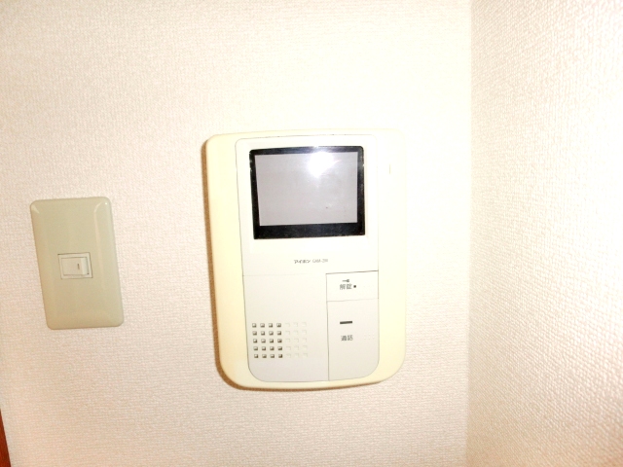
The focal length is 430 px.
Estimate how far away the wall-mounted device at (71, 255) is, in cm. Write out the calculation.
Edges: (69, 198), (85, 328)
Physical size ~ 11.8 cm
Apparent size = sqrt((85 - 69)**2 + (328 - 198)**2) = 131 px
Distance = focal length * physical size / apparent size = 430 * 11.8 / 131 = 38.7 cm
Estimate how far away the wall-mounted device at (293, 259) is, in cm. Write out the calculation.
Edges: (304, 131), (304, 389)
Physical size ~ 22.5 cm
Apparent size = 389 - 131 = 258 px
Distance = focal length * physical size / apparent size = 430 * 22.5 / 258 = 37.5 cm
